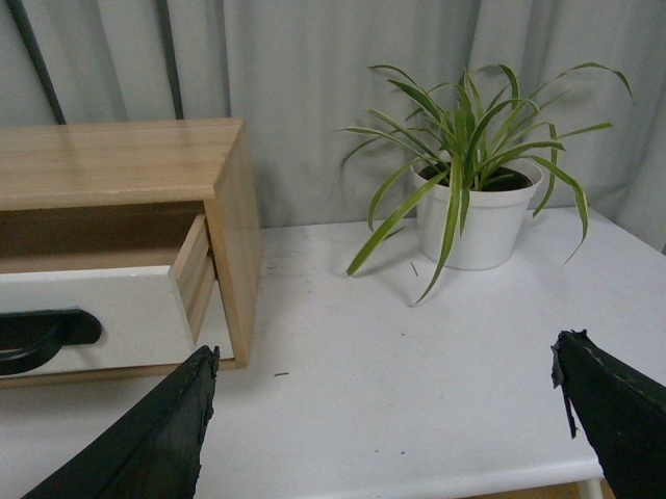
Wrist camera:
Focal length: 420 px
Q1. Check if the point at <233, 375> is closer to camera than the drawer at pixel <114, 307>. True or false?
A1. False.

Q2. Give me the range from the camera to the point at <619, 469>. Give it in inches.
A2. 3.2

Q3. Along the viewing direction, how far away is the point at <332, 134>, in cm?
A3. 64.6

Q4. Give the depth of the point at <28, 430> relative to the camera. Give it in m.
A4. 0.398

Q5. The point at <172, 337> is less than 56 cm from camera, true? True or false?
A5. True.

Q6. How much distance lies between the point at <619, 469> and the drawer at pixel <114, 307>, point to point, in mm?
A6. 273

